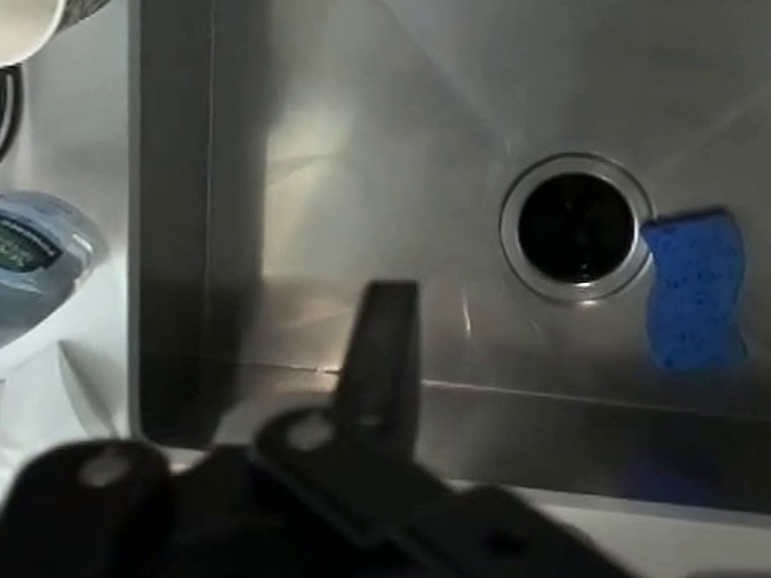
The blue sponge is approximately 6.7 centimetres in width.
The longest visible dimension of the blue sponge is 12.4 centimetres.
